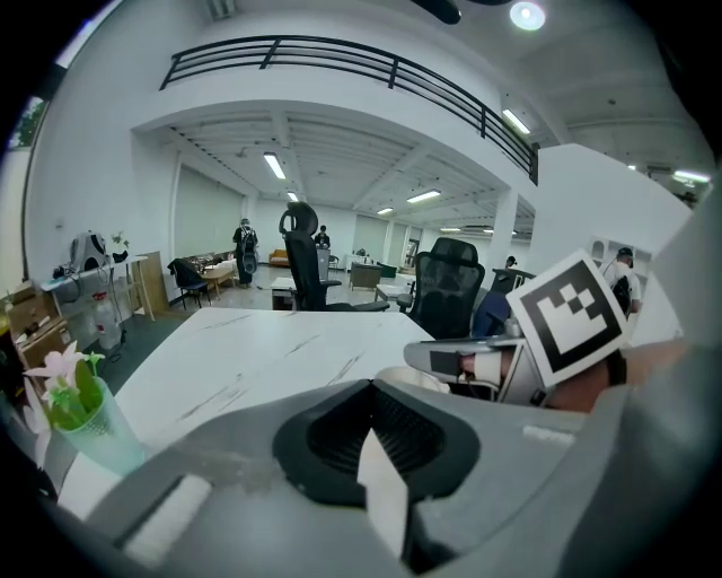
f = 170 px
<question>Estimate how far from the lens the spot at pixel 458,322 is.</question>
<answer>1.120 metres</answer>
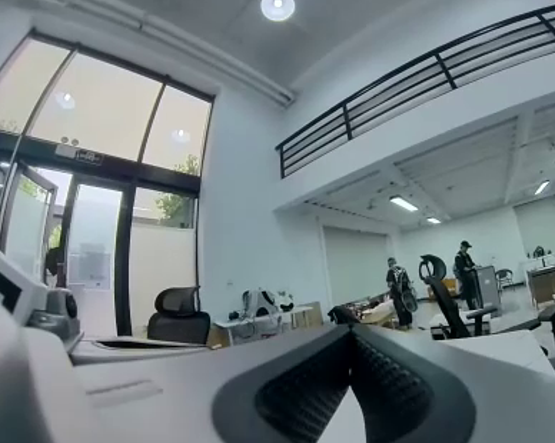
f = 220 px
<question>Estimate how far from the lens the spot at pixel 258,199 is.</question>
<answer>3.640 metres</answer>
